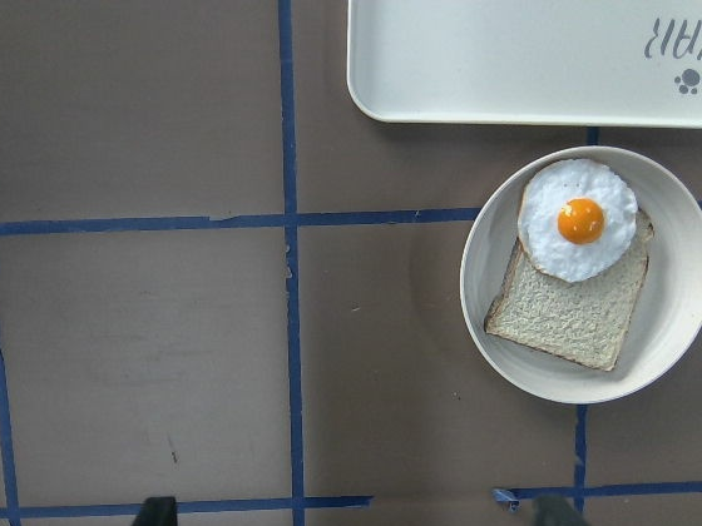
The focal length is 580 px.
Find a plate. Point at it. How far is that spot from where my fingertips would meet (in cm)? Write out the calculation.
Where the fingertips would meet: pixel (349, 511), depth ≈ 16.0 cm
Plate: pixel (667, 316), depth ≈ 46.9 cm
Ahead = object depth - fingertip depth = 46.9 - 16.0 = 30.9 cm
Right of the fingertips ≈ 28.1 cm
Down from the fingertips ≈ -4.7 cm
Total distance = √(ahead² + right² + down²) = √(30.9² + 28.1² + (-4.7)²) = 42.0 cm
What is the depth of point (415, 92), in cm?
45.1
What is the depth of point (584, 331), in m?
0.460
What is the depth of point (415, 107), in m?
0.452
